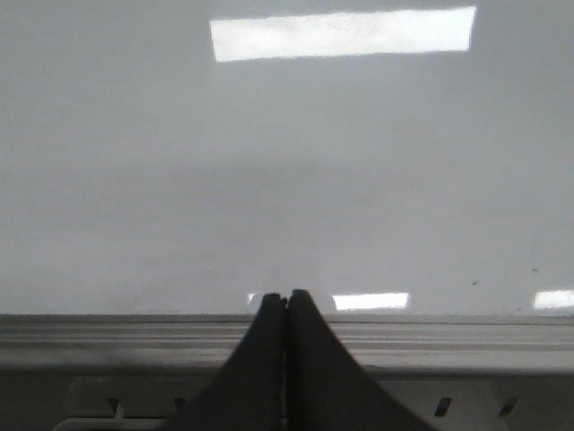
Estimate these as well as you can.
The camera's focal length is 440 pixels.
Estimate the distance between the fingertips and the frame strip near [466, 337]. Close to 3.1 inches.
